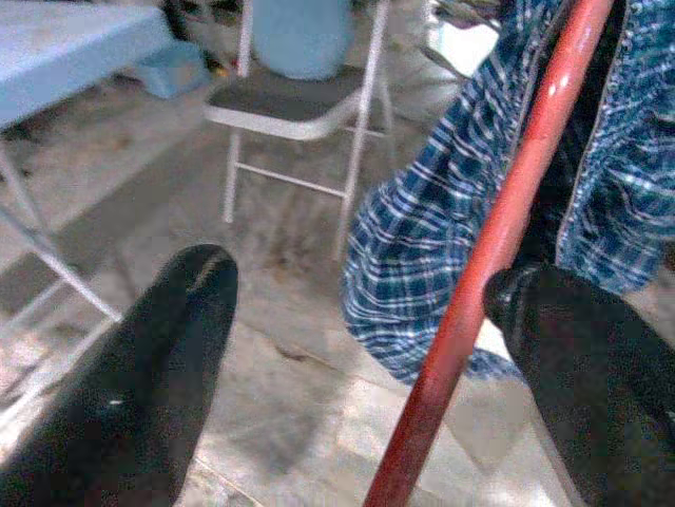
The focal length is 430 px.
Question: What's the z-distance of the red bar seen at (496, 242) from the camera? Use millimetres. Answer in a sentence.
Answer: The distance from the camera to the red bar seen at (496, 242) is 110 mm.

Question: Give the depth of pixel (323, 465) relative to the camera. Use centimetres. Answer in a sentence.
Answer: From where the picture was taken, pixel (323, 465) is about 84.0 cm away.

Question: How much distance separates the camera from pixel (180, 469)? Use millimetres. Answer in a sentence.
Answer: The distance between the lens and pixel (180, 469) is 72 mm.

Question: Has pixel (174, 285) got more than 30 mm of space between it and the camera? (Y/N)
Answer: Y

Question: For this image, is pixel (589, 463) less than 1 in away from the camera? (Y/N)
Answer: N

